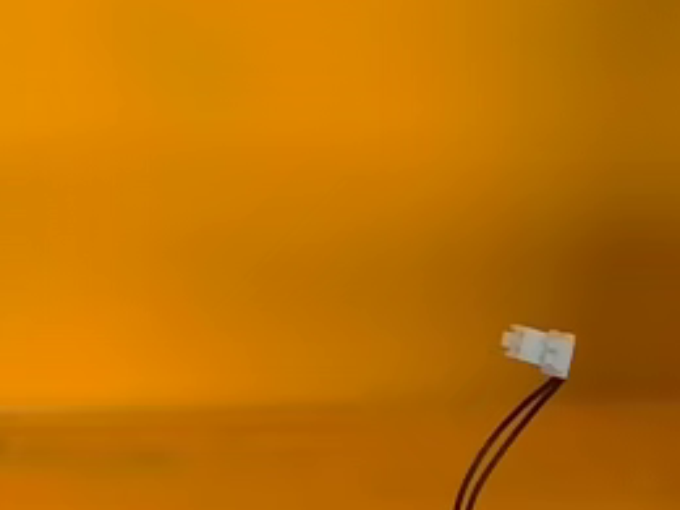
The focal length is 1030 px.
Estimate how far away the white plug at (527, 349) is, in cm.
19.7
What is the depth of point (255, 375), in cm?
19.7
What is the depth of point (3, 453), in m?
0.193
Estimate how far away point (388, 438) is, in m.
0.198
